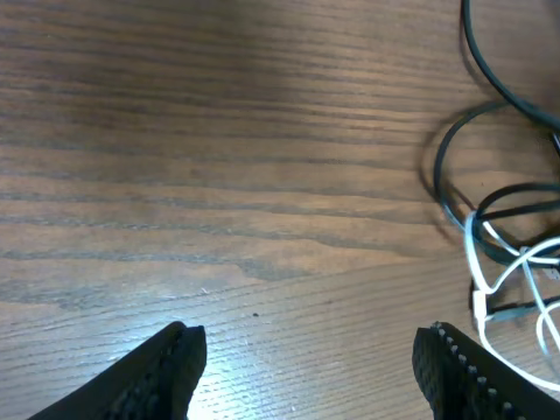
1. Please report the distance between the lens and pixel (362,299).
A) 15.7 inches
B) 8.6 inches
B
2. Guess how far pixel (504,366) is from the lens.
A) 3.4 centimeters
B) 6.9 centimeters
B
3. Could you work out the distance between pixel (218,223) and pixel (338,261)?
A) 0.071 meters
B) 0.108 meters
A
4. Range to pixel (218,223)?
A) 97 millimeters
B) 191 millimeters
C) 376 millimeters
B
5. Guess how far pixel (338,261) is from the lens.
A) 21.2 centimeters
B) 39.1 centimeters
A
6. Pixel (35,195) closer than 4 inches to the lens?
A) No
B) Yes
A
